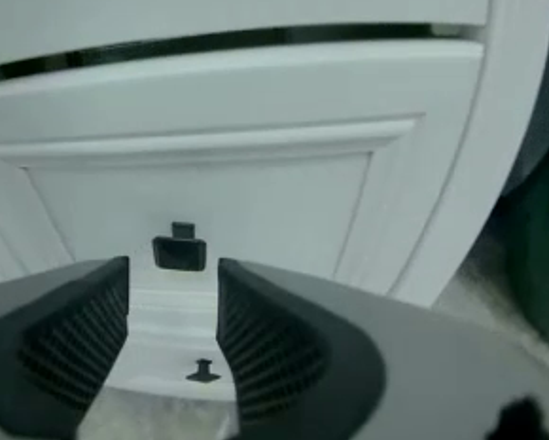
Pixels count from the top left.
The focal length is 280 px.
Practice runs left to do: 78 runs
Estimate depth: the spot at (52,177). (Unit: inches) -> ~5.0 inches
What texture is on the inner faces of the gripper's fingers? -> Rows of ridges
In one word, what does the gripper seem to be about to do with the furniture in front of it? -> Opening
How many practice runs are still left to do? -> There are 78 runs left to do.
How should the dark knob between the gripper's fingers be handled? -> Grip it firmly from both sides and pull it straight out slowly.
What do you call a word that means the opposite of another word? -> An antonym
